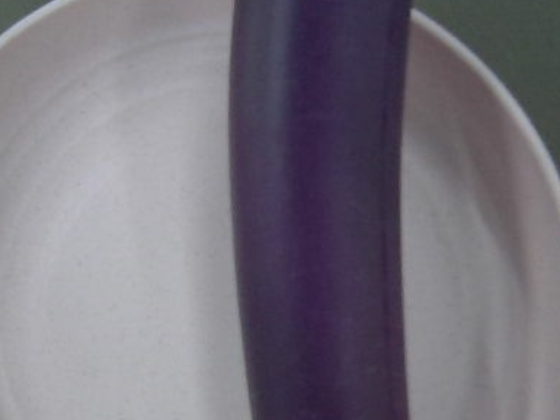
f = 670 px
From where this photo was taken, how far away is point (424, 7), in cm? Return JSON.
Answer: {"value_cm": 20.2}
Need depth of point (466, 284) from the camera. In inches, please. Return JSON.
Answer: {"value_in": 7.8}
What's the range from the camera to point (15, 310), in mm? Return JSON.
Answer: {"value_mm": 213}
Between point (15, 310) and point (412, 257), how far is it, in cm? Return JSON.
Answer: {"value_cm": 12.6}
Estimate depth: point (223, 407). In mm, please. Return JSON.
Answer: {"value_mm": 208}
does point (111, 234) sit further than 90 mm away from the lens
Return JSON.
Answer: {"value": true}
